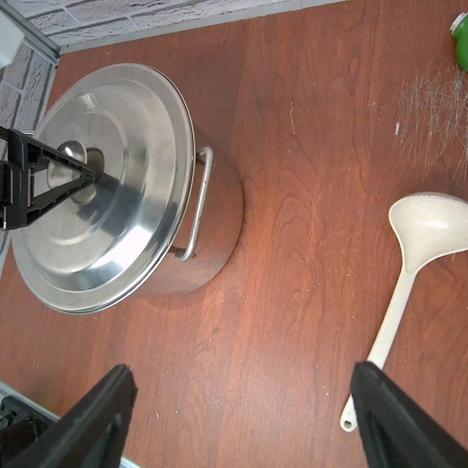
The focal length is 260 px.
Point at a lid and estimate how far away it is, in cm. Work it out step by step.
Position in the image: (92, 249)
Opposite edges: (77, 312), (135, 64)
Apparent size = √((135 - 77)² + (312 - 64)²) = 255 px
Real size ≈ 25.8 cm
Depth = focal length · real size / apparent size = 260 · 25.8 / 255 = 26.3 cm
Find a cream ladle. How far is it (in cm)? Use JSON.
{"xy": [438, 225], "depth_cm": 28.0}
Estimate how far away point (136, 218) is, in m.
0.250
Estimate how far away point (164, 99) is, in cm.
27.1
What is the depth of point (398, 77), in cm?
35.8
